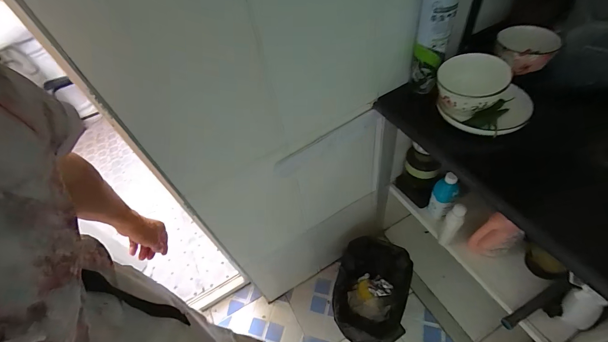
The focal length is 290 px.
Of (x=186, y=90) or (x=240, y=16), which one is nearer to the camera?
(x=240, y=16)

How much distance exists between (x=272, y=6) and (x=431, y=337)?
1.19m

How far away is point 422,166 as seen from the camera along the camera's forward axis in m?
0.89

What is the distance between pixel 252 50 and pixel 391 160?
0.56 metres

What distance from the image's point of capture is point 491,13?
2.364 feet

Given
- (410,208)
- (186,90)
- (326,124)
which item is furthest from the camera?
(410,208)

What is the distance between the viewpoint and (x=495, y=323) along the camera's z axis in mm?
1011

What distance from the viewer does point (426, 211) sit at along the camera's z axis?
952 mm

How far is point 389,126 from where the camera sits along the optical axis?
763 mm

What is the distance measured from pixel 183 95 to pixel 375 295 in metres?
0.93

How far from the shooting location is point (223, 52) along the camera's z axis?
1.540ft

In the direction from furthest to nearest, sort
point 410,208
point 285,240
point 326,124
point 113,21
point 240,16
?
1. point 410,208
2. point 285,240
3. point 326,124
4. point 113,21
5. point 240,16

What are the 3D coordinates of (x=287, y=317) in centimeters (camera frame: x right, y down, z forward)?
(-6.5, 58.1, 115.7)

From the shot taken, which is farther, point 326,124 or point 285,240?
point 285,240

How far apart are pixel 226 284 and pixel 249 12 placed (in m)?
1.16

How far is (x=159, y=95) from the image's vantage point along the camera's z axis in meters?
0.59

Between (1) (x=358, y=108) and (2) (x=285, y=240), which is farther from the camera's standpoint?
(2) (x=285, y=240)

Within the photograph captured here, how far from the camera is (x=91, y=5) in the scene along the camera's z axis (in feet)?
1.40

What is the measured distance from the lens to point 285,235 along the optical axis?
2.954 ft

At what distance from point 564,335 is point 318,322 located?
738 mm

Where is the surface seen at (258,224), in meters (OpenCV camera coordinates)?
(-0.135, 0.157, 0.859)

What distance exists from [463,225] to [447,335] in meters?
0.50

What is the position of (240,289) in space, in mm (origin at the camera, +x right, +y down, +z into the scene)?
(-265, 497, 1225)
